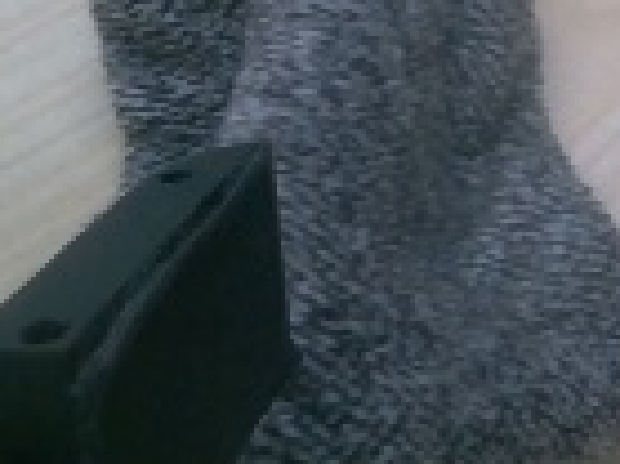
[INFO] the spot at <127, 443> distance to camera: 2.9 in
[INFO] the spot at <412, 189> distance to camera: 5.7 in
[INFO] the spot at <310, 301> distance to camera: 4.8 in
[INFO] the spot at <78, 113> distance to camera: 8.0 in
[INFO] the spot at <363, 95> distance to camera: 5.4 in
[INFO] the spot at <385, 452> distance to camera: 4.6 in
